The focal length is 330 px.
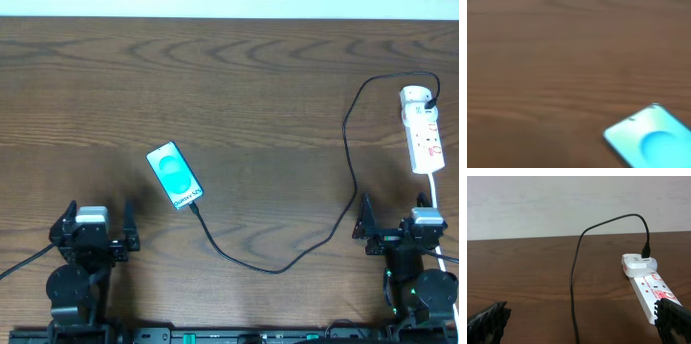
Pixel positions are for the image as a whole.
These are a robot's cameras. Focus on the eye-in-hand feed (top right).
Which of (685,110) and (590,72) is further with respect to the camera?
(590,72)

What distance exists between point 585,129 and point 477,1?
1.064 ft

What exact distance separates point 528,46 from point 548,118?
132mm

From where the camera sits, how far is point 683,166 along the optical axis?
27.8cm

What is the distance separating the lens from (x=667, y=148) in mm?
292

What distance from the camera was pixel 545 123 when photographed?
322 millimetres

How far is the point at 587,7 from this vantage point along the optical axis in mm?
503

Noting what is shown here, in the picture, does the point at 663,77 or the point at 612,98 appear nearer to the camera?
the point at 612,98

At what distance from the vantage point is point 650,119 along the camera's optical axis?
0.32 meters

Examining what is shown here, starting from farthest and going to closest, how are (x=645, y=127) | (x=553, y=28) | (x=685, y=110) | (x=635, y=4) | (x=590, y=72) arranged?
(x=635, y=4) → (x=553, y=28) → (x=590, y=72) → (x=685, y=110) → (x=645, y=127)

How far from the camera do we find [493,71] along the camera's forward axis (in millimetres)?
385

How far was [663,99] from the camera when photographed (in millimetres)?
349

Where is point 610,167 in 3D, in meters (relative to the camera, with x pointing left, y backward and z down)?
(-0.026, -0.285, 0.070)

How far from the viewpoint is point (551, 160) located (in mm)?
289

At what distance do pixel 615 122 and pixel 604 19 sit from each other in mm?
198

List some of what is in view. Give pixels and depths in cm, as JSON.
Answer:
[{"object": "phone", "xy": [678, 161], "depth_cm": 28.2}]

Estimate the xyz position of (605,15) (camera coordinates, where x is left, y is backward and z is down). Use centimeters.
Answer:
(-3.6, -48.2, -9.9)

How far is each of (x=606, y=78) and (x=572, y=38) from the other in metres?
0.09
